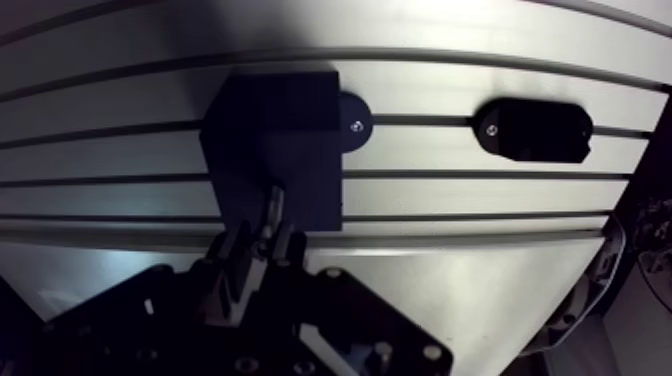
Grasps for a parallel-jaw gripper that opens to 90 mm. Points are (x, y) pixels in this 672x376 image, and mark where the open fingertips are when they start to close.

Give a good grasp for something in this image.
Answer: [[527, 165], [559, 83]]

